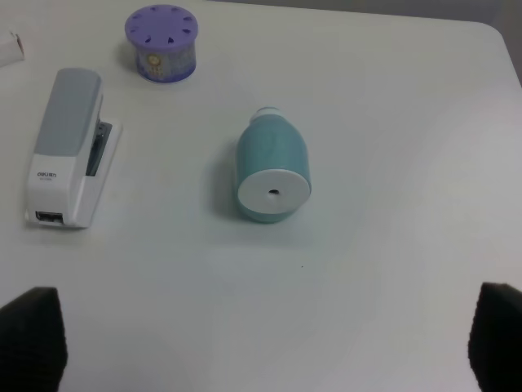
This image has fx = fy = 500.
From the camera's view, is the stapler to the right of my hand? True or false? false
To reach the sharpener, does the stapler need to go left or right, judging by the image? right
